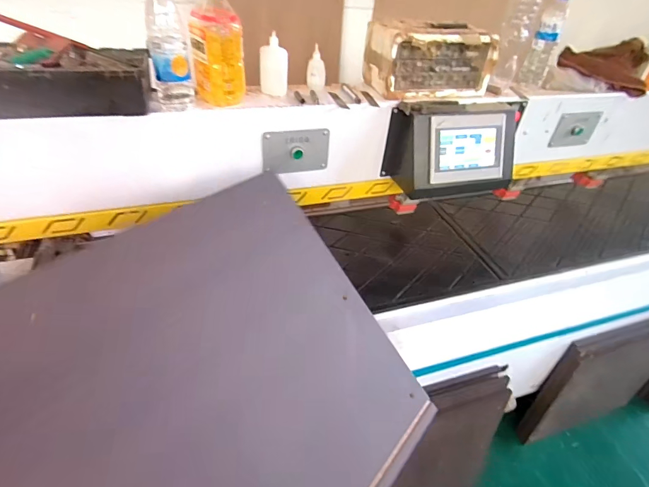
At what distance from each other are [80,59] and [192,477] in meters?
0.748

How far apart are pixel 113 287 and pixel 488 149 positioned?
0.831m

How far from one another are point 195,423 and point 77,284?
26.1 centimetres

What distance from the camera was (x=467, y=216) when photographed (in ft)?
4.459

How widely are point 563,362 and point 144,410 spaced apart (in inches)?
54.94

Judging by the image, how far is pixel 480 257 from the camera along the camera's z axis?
3.912 ft

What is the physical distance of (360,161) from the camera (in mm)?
907

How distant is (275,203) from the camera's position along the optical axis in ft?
2.340

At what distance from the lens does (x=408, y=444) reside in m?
0.689

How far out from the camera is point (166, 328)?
0.580 metres

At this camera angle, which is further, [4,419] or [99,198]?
[99,198]

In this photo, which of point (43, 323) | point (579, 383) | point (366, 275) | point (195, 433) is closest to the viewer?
point (43, 323)

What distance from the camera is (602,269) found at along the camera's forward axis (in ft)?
4.001

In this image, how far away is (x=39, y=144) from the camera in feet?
2.280

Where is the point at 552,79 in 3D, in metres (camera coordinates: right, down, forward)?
(0.611, -0.438, 0.998)

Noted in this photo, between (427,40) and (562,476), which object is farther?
(562,476)

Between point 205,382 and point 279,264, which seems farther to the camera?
point 279,264

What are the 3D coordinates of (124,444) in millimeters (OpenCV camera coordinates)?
(-268, 269, 506)

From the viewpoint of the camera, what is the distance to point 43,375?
1.529 ft

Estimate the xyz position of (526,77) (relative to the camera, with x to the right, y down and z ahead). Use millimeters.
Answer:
(565, -464, 1041)

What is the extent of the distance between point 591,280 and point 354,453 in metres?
1.027

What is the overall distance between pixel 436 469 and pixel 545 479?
50.3 centimetres

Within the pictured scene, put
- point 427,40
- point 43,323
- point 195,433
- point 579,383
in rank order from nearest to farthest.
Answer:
point 43,323, point 195,433, point 427,40, point 579,383
